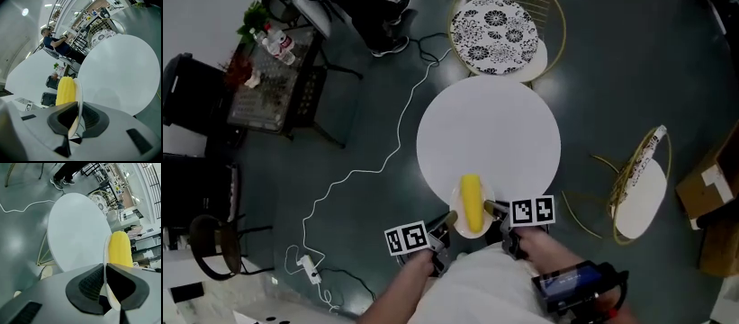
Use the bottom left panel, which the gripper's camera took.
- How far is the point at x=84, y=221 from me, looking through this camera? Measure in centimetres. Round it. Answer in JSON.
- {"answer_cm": 33}
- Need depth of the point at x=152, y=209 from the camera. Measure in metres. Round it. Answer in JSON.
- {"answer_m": 2.33}
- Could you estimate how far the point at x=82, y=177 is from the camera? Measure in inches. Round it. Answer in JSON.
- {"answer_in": 66}
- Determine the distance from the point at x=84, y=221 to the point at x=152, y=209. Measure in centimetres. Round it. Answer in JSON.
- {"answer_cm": 554}
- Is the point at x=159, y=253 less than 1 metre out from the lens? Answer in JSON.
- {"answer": false}
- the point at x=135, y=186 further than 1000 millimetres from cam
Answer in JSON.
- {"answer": true}
